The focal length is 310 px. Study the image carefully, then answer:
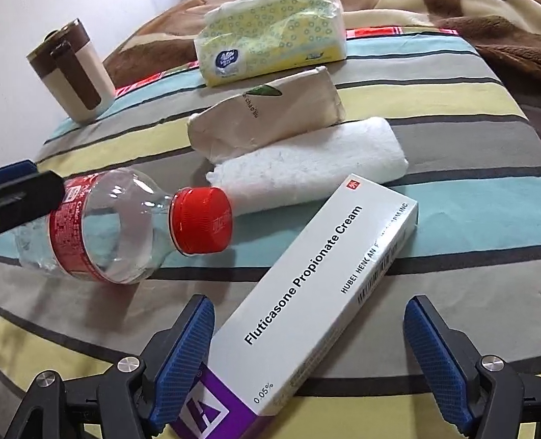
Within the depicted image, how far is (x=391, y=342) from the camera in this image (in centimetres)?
10.9

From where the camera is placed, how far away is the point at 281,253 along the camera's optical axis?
15.0cm

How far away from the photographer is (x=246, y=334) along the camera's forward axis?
109 mm

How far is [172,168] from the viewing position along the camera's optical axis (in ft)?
0.720

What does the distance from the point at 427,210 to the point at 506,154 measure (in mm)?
69

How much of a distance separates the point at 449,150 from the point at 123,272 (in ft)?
0.612

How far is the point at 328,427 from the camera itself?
0.097 metres

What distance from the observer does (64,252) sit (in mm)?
134

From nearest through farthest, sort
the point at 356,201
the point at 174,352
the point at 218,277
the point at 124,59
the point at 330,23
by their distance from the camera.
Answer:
the point at 174,352, the point at 356,201, the point at 218,277, the point at 330,23, the point at 124,59

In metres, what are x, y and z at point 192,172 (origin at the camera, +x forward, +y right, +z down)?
(0.209, -0.054, -0.032)

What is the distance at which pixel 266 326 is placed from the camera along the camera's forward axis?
4.26 inches

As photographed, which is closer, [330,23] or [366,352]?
[366,352]

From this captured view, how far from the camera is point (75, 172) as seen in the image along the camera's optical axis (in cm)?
27.9

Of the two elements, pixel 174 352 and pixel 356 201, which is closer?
pixel 174 352

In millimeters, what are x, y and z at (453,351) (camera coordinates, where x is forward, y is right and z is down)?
(73, 51, 38)

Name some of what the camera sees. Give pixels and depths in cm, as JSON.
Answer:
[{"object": "crumpled beige paper pack", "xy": [267, 112], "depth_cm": 15.6}, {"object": "white folded towel", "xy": [314, 164], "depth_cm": 14.9}, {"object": "bottle", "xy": [109, 235], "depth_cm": 13.3}]

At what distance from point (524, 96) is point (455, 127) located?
0.246 meters
